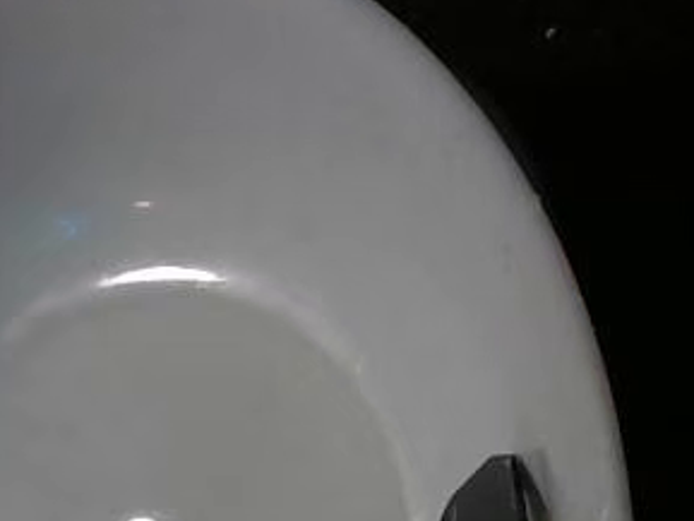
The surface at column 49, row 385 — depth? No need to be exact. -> I'd estimate 156 mm.
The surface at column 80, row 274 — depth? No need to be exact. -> I'd estimate 157 mm.
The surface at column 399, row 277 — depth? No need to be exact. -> I'd estimate 125 mm.
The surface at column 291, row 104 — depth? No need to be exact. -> I'd estimate 126 mm.
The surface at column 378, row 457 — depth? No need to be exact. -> I'd estimate 133 mm.
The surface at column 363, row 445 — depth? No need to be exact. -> I'd estimate 134 mm.
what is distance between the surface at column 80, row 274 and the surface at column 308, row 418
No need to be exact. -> roughly 45 mm
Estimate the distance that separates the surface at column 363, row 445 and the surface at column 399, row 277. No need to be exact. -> Around 26 mm, point to point.
